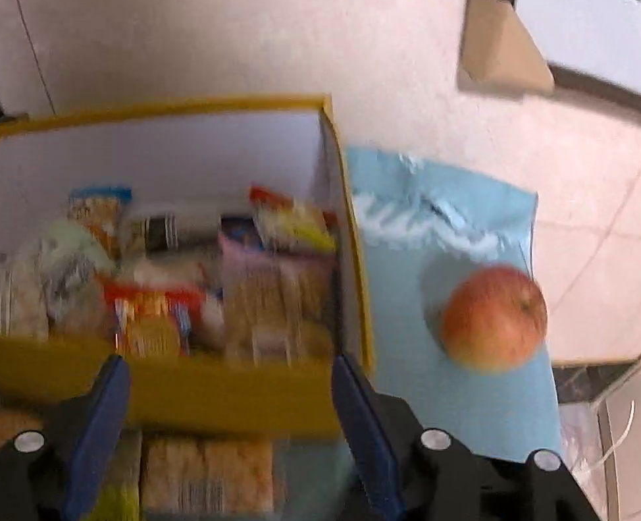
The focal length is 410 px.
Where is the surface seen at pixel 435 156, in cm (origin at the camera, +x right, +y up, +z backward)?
(13.8, 11.9, -45.3)

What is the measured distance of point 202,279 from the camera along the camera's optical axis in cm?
30.4

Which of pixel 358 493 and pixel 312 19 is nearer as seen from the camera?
pixel 358 493

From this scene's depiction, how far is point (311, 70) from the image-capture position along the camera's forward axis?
382mm

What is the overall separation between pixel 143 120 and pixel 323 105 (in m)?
0.150

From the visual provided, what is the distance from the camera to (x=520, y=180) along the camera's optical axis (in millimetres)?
470

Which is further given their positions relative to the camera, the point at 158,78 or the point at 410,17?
the point at 158,78

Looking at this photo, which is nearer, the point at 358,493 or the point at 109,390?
the point at 109,390

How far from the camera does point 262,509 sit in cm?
19.4

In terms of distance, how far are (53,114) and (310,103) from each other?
13.48 inches

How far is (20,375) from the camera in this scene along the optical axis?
0.573 ft

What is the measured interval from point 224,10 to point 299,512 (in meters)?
0.419

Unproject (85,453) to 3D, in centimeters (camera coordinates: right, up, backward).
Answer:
(-4.7, -4.1, -6.7)

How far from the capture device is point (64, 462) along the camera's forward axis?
0.198 feet

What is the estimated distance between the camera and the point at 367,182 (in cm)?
41.8

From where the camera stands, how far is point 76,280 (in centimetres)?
25.0

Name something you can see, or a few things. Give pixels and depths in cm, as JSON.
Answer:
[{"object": "pale blue cloth", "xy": [469, 421], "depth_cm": 26.1}]
